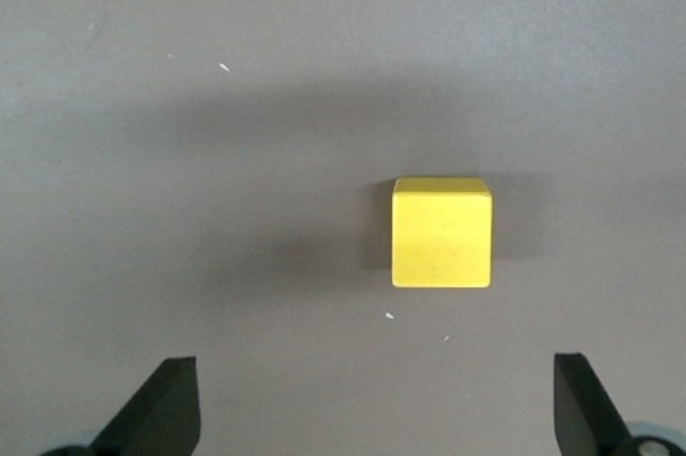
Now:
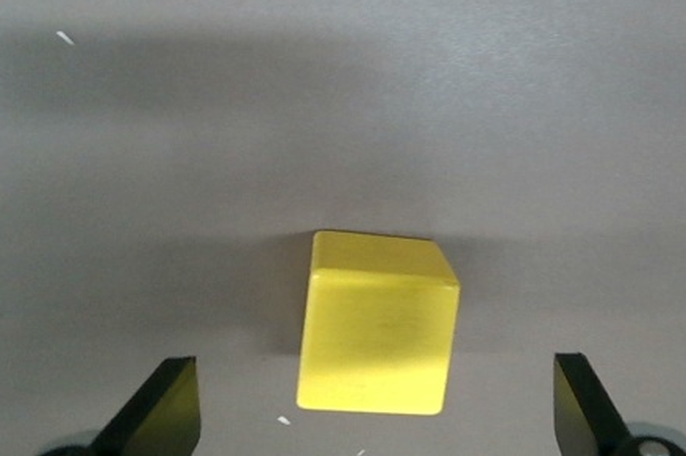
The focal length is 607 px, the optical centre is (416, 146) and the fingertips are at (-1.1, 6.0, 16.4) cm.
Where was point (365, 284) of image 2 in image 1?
[427, 199]
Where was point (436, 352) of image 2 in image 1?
[481, 241]
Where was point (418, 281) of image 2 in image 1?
[463, 195]
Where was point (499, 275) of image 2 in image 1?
[530, 200]
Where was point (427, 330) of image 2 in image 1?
[473, 227]
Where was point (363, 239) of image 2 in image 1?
[429, 179]
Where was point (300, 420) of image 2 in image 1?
[400, 315]
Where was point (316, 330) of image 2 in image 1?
[399, 232]
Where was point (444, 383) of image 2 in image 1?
[489, 262]
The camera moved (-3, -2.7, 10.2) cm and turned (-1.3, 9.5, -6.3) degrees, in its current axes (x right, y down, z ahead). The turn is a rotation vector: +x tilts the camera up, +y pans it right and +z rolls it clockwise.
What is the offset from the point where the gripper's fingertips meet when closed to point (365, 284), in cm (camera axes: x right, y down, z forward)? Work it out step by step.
In image 1: (427, 199)
Lens distortion: small
Corrected for the turn = (427, 199) rotated by (1.3, -9.5, 6.3) degrees = (321, 181)
Shift in y = 181 - 284 = -103 px
Pixels from centre = 181 - 146 = 35 px
Depth = (focal length * move down - pixels from centre * move ahead) / shift = (607 * (-2.7) - 35 * 10.2) / (-103) = (-1638.9 - 357) / (-103) = -1995.9 / (-103) = 19.4 cm
Right of the camera = (x - centre x) * depth / focal length = (365 - 416) * 19.4 / 607 = -1.6 cm
Down from the camera = (y - centre y) * depth / focal length = (284 - 146) * 19.4 / 607 = 4.4 cm
Offset = (right, down, depth) - fingertips = (-1.6, 4.4, 19.4) - (-1.1, 6.0, 16.4) = (-0.5, -1.6, 3.0) cm
Between the fingers? no
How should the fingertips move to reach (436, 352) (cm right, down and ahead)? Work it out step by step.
In image 1: (481, 241)
Lens distortion: small
Corrected for the turn = (481, 241) rotated by (1.3, -9.5, 6.3) degrees = (370, 228)
Shift in y = 228 - 352 = -124 px
Pixels from centre = 228 - 146 = 82 px
Depth = (focal length * move down - pixels from centre * move ahead) / shift = (607 * (-2.7) - 82 * 10.2) / (-124) = (-1638.9 - 836.4) / (-124) = -2475.3 / (-124) = 20.0 cm
Right of the camera = (x - centre x) * depth / focal length = (436 - 416) * 20.0 / 607 = 0.7 cm
Down from the camera = (y - centre y) * depth / focal length = (352 - 146) * 20.0 / 607 = 6.8 cm
Offset = (right, down, depth) - fingertips = (0.7, 6.8, 20.0) - (-1.1, 6.0, 16.4) = (1.8, 0.8, 3.6) cm
Between the fingers? no
